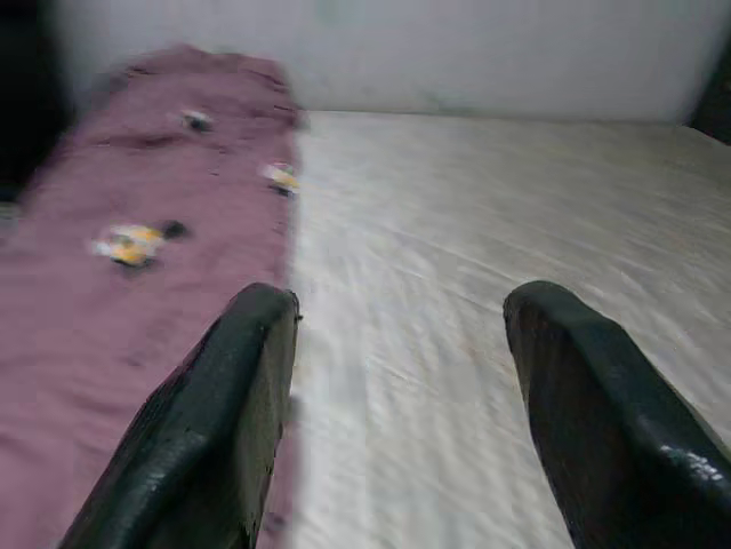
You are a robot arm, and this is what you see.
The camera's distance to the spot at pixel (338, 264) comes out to 73 cm.
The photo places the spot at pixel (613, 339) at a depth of 7 cm.
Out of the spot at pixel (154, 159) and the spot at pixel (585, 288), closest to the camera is the spot at pixel (585, 288).
